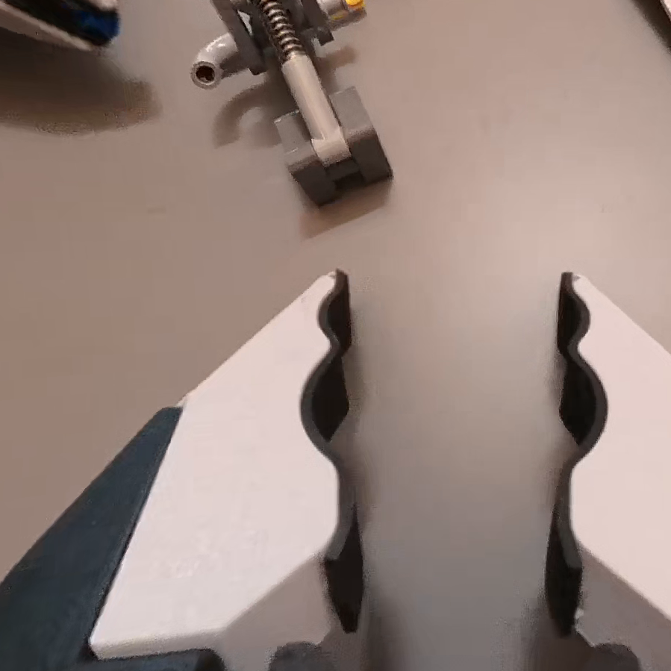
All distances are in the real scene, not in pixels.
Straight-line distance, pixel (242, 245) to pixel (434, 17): 9.2 centimetres.
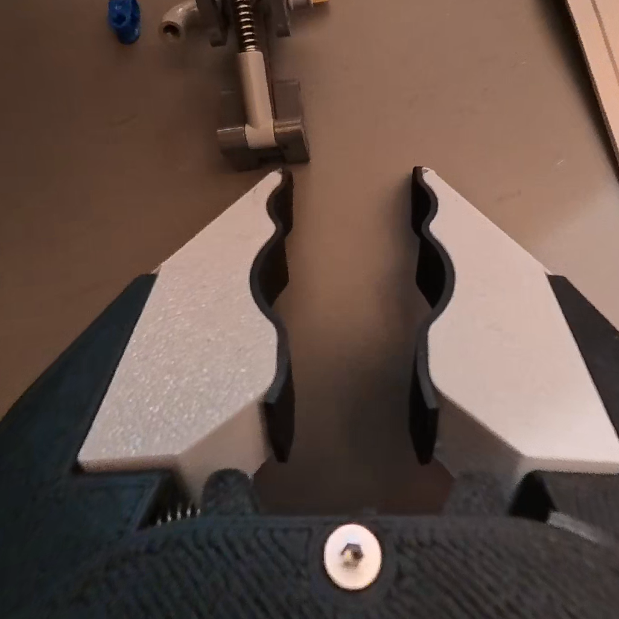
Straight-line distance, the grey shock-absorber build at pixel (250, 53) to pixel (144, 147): 5.4 centimetres.
